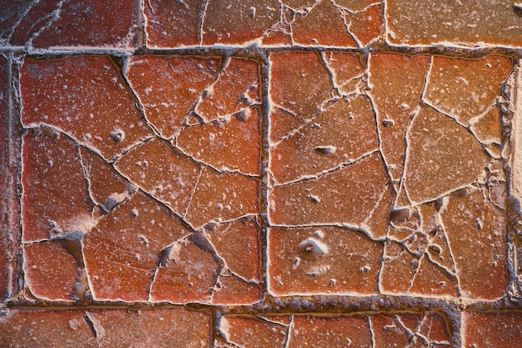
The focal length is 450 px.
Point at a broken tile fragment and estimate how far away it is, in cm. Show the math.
Pixel: (82, 102)
Endpoints: (22, 70), (148, 137)
Apparent span = sqrt((148 - 22)^2 + (137 - 70)^2) = 143 px
Physical span: about 12.0 cm
Distance from the camera = focal length * physical span / apparent span = 450 * 12.0 / 143 = 37.8 cm
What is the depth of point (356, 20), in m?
0.379
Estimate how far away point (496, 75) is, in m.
0.381
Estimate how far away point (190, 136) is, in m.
0.379
